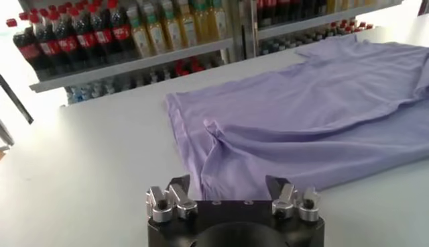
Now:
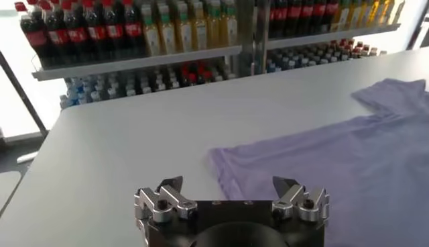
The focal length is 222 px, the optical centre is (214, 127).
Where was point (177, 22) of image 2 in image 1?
[165, 21]
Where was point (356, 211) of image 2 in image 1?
[319, 190]
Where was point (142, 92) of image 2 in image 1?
hidden
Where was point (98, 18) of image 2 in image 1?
[86, 26]
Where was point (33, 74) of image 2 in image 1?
[30, 86]
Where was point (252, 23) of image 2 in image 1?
[239, 12]
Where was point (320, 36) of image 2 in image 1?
[317, 19]
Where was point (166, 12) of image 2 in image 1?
[152, 12]
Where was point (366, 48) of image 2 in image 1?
[369, 27]
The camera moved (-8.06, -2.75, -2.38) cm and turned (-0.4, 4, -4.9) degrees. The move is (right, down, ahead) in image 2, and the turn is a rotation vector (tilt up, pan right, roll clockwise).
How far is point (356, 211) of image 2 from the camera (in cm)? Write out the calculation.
In image 1: (319, 190)
Lens distortion: small
Corrected for the turn = (319, 190) rotated by (0.4, -4, 4.9) degrees = (295, 194)
Shift in x = 295 - 356 = -61 px
Pixels from centre = 295 - 214 = 81 px
Depth = (focal length · move right - pixels from centre · move ahead) / shift = (222 · (-8.06) - 81 · (-2.38)) / (-61) = (-1789.32 - (-192.78)) / (-61) = -1596.54 / (-61) = 26.2 cm
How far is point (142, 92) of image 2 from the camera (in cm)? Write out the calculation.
In image 1: hidden, so can't triangulate
Depth by eye ≈ 108.4 cm
